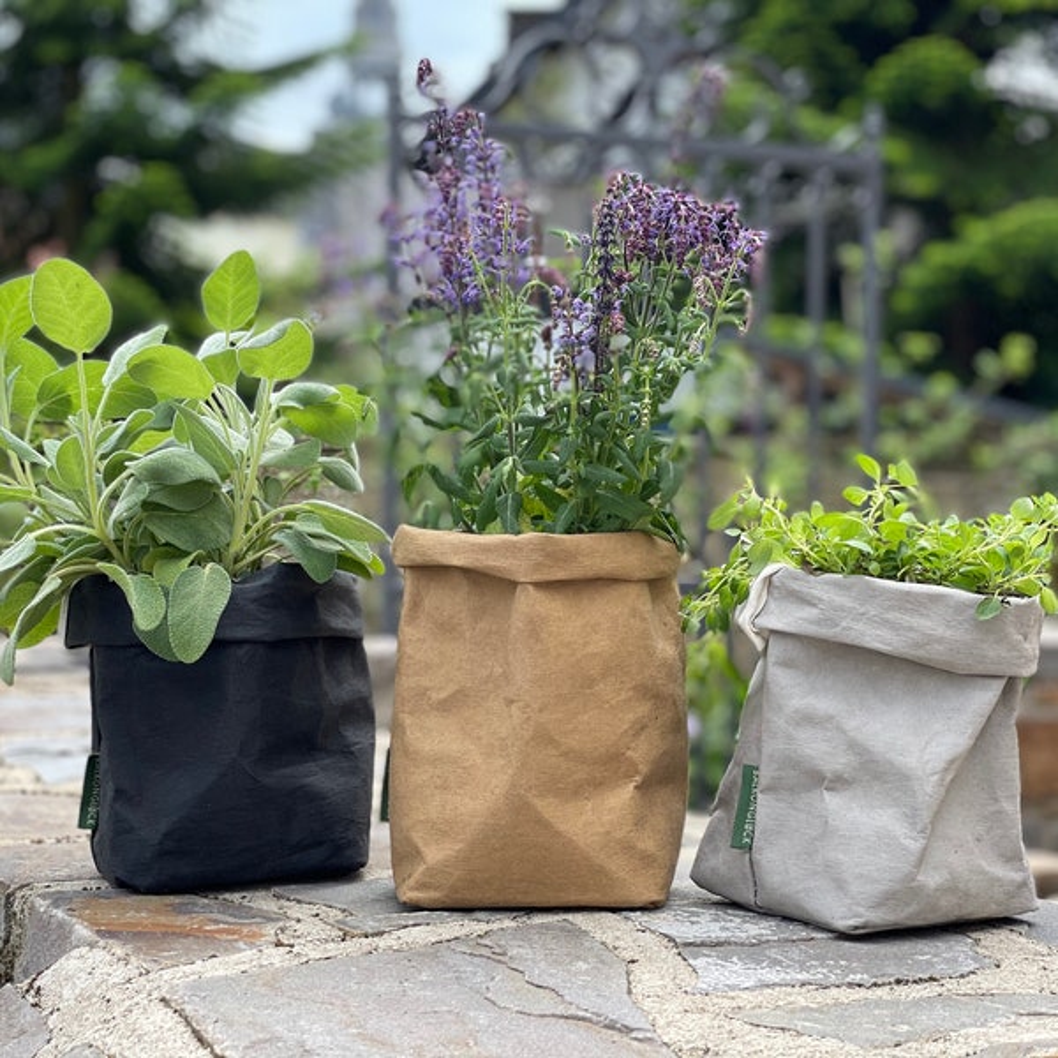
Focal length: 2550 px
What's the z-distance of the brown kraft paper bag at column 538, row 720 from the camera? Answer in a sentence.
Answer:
The brown kraft paper bag at column 538, row 720 lies at roughly 121 centimetres from the camera.
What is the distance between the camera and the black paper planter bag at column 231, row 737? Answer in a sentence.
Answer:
The black paper planter bag at column 231, row 737 lies at roughly 125 centimetres from the camera.
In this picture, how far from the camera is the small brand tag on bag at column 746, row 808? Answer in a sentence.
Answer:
The small brand tag on bag at column 746, row 808 is at a depth of 125 centimetres.
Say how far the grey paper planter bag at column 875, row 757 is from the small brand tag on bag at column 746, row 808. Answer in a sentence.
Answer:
The distance from the grey paper planter bag at column 875, row 757 to the small brand tag on bag at column 746, row 808 is 8 centimetres.
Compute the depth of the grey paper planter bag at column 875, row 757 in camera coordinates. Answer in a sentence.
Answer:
Measured from the camera, the grey paper planter bag at column 875, row 757 is 121 centimetres away.
